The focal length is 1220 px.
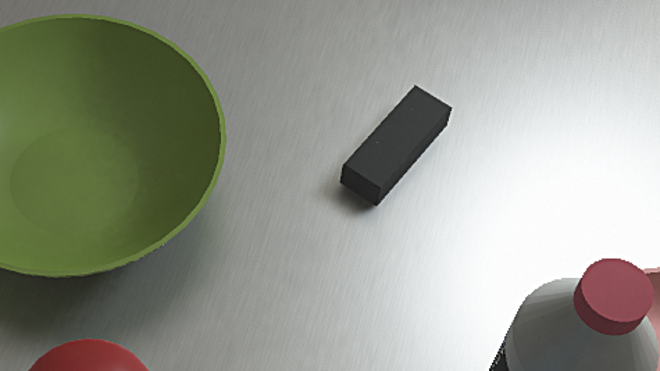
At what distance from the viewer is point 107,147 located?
72.2 cm

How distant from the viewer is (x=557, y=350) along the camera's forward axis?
53.4cm

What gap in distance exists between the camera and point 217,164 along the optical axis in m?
0.669

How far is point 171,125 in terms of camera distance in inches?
28.30

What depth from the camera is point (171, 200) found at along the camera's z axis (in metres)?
0.694

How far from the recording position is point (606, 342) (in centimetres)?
52.4

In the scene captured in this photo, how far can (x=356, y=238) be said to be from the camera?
0.708 metres

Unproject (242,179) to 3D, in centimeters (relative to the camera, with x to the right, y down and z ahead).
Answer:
(-5.2, -0.3, 72.3)

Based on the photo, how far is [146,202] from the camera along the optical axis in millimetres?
703

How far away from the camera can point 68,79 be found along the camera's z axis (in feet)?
2.397
